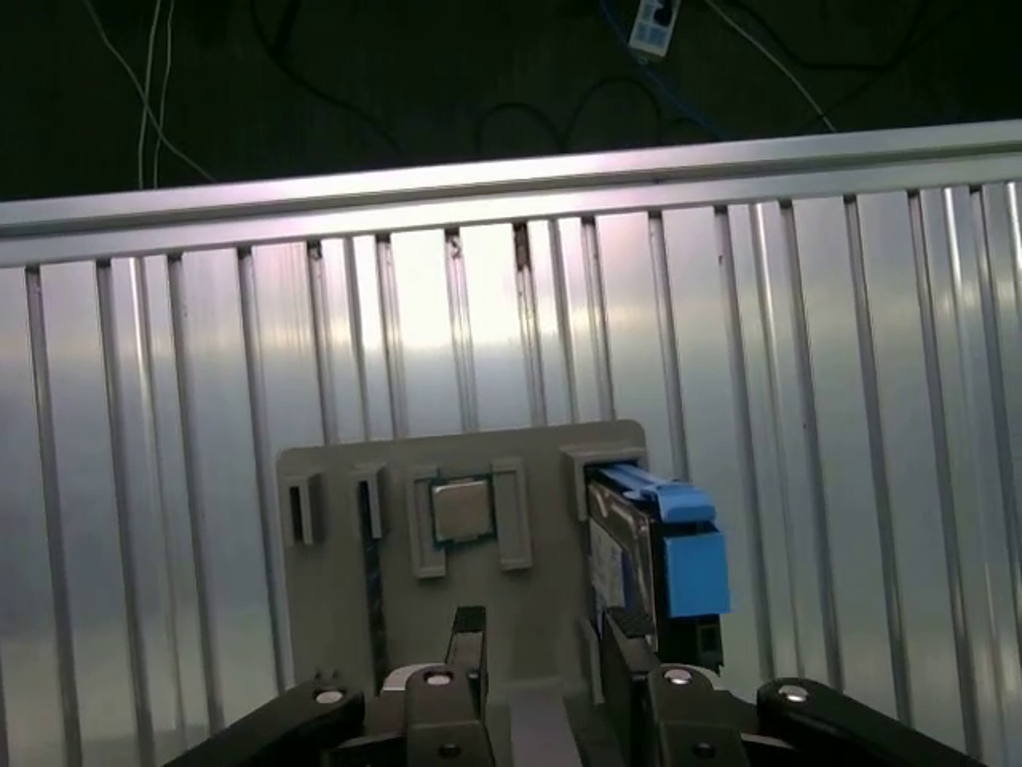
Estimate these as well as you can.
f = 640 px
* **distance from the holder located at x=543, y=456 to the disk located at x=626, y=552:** 12.2 cm
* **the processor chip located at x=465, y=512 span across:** 3.2 cm
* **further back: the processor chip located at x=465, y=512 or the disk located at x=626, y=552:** The processor chip
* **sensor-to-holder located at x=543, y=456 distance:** 35.8 cm
